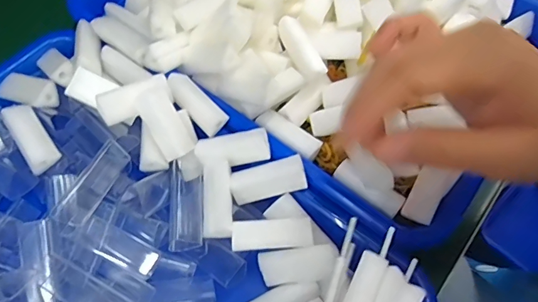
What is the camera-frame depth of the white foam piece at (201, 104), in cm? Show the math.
Edges: (168, 76), (221, 128)
Real size parallel to the image plane ~ 4.8 cm
Size in pixels = sqrt((221 - 168)**2 + (128 - 76)**2) = 74 px
Focal length ~ 440 px
Distance = focal length * real size / size in pixels = 440 * 4.8 / 74 = 28.5 cm
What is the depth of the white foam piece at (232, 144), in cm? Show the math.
Edges: (197, 157), (268, 142)
Real size parallel to the image plane ~ 4.6 cm
Size in pixels = sqrt((268 - 197)**2 + (157 - 142)**2) = 73 px
Distance = focal length * real size / size in pixels = 440 * 4.6 / 73 = 27.7 cm
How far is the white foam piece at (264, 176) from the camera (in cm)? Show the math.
Edges: (230, 190), (304, 171)
Real size parallel to the image plane ~ 4.7 cm
Size in pixels = sqrt((304 - 230)**2 + (190 - 171)**2) = 76 px
Distance = focal length * real size / size in pixels = 440 * 4.7 / 76 = 27.2 cm
